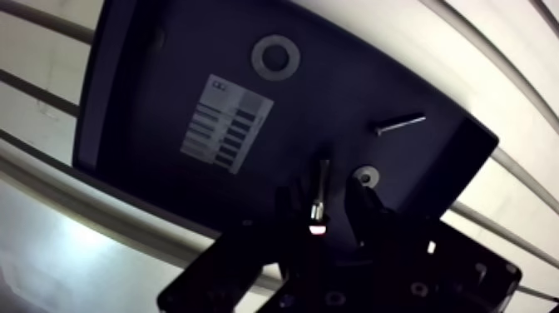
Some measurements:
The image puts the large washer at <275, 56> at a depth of 150 millimeters.
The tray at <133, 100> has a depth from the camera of 162 millimeters.
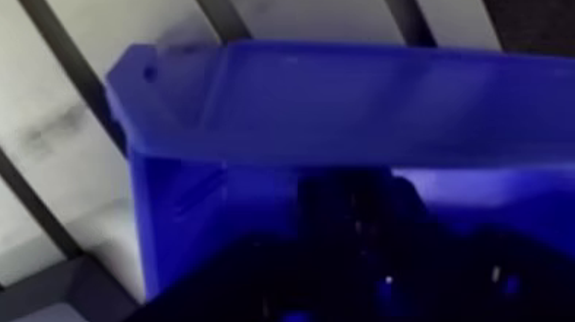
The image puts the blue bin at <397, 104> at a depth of 130 millimeters.
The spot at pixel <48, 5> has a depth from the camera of 163 millimeters.
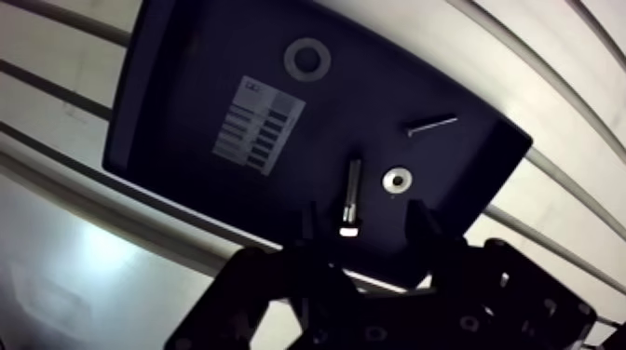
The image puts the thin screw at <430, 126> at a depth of 186 millimeters.
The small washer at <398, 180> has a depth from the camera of 207 millimeters.
